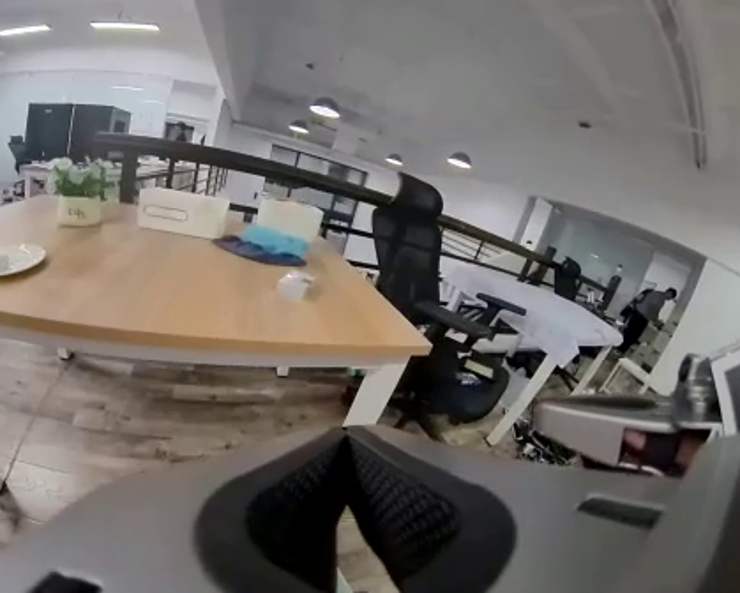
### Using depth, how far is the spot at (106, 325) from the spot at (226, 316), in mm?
166

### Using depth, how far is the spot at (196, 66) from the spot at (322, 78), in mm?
2038

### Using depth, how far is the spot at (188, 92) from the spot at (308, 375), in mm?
4801

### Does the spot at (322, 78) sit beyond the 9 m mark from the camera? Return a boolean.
False

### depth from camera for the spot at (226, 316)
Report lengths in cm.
36

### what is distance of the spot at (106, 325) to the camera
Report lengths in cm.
24

